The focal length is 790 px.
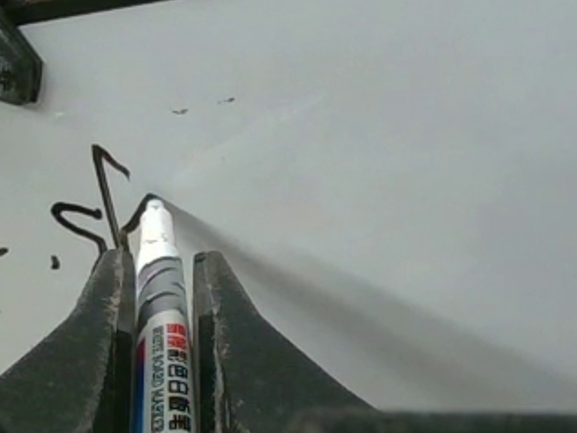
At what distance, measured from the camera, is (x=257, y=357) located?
0.354ft

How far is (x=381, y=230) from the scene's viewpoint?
0.612 ft

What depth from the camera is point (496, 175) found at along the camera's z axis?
17.1 cm

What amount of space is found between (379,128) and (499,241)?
0.036m

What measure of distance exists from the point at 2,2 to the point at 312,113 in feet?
0.274

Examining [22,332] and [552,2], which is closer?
[552,2]

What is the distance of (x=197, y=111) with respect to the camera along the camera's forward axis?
186 millimetres

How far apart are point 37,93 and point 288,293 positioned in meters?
0.083

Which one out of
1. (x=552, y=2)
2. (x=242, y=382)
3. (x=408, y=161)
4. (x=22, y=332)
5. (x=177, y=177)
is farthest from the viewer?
(x=22, y=332)

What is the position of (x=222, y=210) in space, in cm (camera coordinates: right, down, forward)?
(-1.7, -0.2, 19.8)

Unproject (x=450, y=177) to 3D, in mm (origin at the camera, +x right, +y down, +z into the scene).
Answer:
(34, -8, 174)

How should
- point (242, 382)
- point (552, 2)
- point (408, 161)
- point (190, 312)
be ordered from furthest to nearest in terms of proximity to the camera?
1. point (408, 161)
2. point (552, 2)
3. point (190, 312)
4. point (242, 382)

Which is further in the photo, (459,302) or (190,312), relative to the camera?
(459,302)

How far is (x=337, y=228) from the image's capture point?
0.190 metres

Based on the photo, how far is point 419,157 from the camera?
174 millimetres

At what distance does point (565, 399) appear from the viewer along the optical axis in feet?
0.638

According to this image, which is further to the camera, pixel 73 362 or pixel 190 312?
pixel 190 312

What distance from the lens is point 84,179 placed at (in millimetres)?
209

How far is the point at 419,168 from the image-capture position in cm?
17.6

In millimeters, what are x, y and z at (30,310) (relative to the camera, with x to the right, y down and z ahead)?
(-82, 30, 243)

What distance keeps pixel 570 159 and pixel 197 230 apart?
0.089 m

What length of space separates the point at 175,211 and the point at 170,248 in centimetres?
4.7

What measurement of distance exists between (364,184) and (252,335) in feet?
0.236
